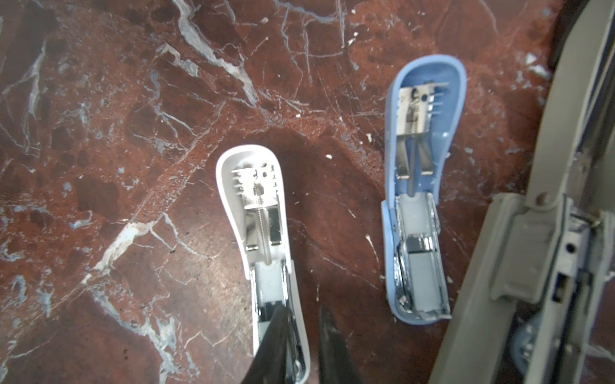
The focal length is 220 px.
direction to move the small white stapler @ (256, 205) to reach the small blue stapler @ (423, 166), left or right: right
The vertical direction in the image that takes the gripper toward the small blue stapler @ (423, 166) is up.
